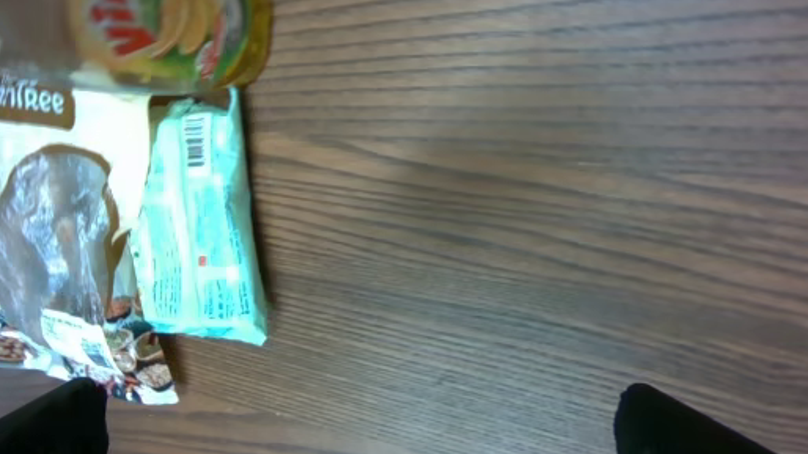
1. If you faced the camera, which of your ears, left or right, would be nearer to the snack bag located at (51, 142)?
right
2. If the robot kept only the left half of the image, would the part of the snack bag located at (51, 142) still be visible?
yes
